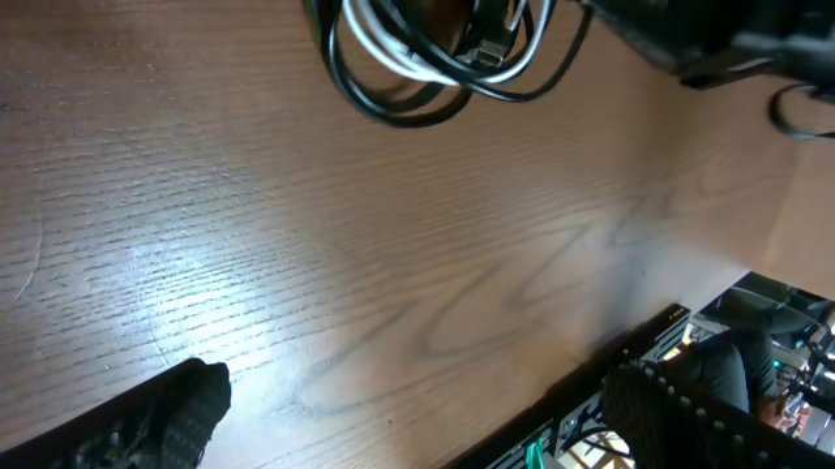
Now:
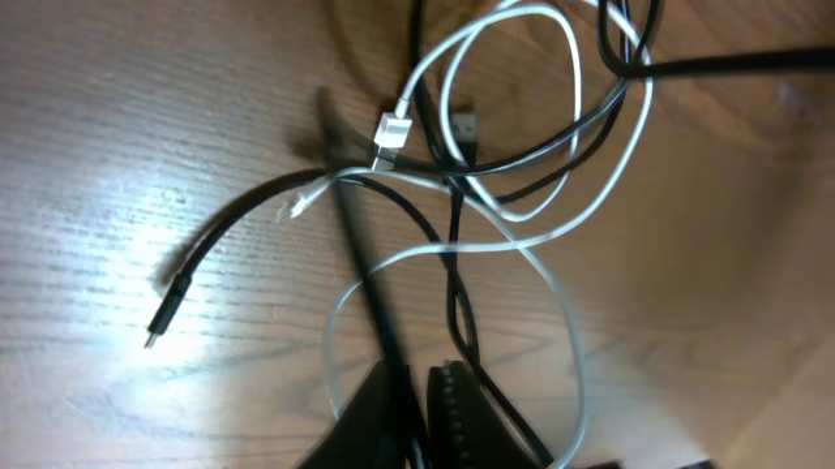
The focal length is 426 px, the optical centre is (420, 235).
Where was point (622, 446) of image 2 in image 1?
[676, 287]
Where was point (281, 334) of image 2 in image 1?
[393, 301]
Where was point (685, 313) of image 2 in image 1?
[686, 155]
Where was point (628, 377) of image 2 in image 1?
[659, 228]
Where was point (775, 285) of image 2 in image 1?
[752, 99]
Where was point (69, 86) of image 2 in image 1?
[202, 180]
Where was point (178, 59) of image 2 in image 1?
[260, 127]
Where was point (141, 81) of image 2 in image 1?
[243, 155]
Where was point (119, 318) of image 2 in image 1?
[284, 335]
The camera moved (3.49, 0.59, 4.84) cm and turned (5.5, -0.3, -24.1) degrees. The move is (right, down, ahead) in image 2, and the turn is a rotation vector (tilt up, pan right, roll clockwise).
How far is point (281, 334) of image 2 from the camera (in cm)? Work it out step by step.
In image 1: (393, 301)
Lens distortion: small
Without the rotation = (393, 301) rotated by (-5.5, 0.3, 24.1) degrees = (361, 326)
Disparity in x = 361 - 281 = 80 px
Pixels from centre = 361 - 420 = -59 px
Depth = (focal length * move right - pixels from centre * move ahead) / disparity = (426 * 3.49 - (-59) * 4.84) / 80 = (1486.74 - (-285.56)) / 80 = 1772.3 / 80 = 22.2 cm
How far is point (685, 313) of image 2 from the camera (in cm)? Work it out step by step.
In image 1: (686, 155)
Lens distortion: small
Without the rotation = (686, 155) rotated by (-5.5, 0.3, 24.1) degrees = (690, 311)
Disparity in x = 690 - 685 = 5 px, too small to triangulate
Depth ≈ 40.6 cm
